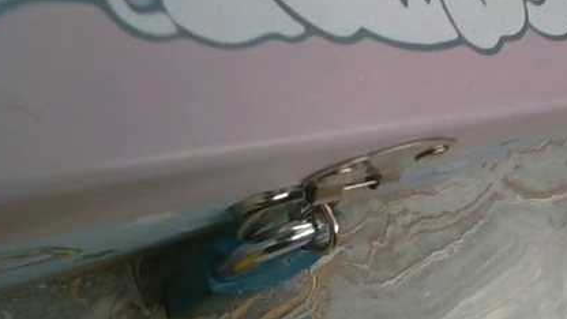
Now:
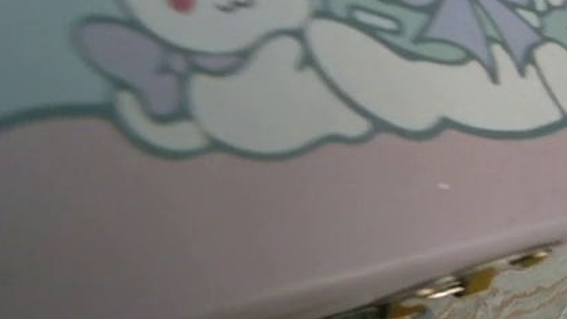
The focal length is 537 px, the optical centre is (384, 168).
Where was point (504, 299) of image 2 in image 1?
[413, 218]
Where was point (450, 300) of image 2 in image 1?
[364, 212]
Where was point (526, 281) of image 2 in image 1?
[434, 205]
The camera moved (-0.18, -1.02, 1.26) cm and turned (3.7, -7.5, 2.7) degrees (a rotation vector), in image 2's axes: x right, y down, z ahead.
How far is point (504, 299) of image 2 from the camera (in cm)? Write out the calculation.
Match in image 1: (413, 218)
Lens distortion: small
With the camera's turn undone = (413, 218) rotated by (-3.7, 7.5, -2.7) degrees = (488, 251)
Disparity in y = 251 - 299 = -48 px
Pixels from centre = 251 - 168 = 83 px
Depth = (focal length × move down - pixels from centre × move ahead) / disparity = (537 × (-1.02) - 83 × 1.26) / (-48) = (-547.74 - 104.58) / (-48) = -652.32 / (-48) = 13.6 cm
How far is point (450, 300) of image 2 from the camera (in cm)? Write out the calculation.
Match in image 1: (364, 212)
Lens distortion: small
With the camera's turn undone = (364, 212) rotated by (-3.7, 7.5, -2.7) degrees = (438, 247)
Disparity in y = 247 - 300 = -53 px
Pixels from centre = 247 - 168 = 79 px
Depth = (focal length × move down - pixels from centre × move ahead) / disparity = (537 × (-1.02) - 79 × 1.26) / (-53) = (-547.74 - 99.54) / (-53) = -647.28 / (-53) = 12.2 cm
